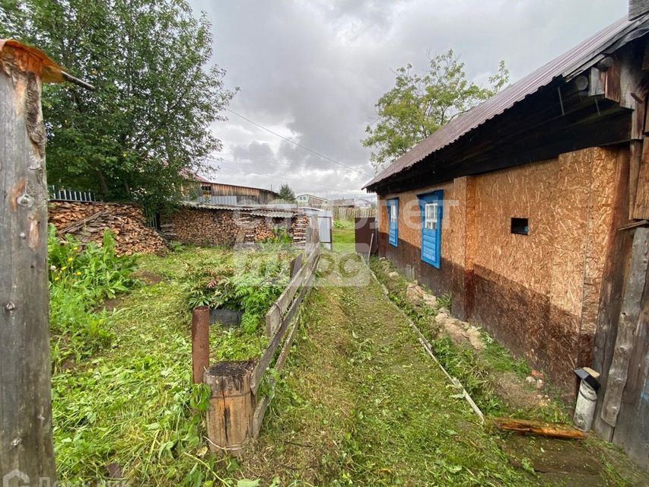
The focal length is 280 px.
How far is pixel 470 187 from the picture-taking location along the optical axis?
4.39m

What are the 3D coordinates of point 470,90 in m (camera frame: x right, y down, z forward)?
(10.16, -10.54, 18.43)

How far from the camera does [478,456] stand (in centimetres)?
224

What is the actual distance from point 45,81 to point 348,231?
733 inches

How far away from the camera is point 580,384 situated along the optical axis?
2.41 m

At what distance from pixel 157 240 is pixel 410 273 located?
909 cm

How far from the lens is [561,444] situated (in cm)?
230

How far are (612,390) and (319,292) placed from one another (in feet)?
14.8

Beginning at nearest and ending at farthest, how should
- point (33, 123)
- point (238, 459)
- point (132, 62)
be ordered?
point (33, 123), point (238, 459), point (132, 62)

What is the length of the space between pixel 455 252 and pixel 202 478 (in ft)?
15.0

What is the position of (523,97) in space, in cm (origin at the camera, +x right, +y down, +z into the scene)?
(179, -131, 236)

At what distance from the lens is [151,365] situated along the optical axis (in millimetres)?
2989

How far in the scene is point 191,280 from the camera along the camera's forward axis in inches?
186

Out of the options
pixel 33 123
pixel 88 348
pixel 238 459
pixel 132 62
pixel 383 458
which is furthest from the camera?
pixel 132 62

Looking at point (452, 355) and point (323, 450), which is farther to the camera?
point (452, 355)

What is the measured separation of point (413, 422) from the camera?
8.70 feet

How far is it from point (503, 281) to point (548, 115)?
214 centimetres

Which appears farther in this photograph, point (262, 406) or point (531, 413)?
point (531, 413)

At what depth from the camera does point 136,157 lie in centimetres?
998

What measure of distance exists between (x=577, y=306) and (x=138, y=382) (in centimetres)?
419

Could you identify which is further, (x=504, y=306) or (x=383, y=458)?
(x=504, y=306)

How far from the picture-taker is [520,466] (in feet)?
7.11

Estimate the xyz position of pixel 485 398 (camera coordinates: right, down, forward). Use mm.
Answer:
(1784, 1712, 2938)
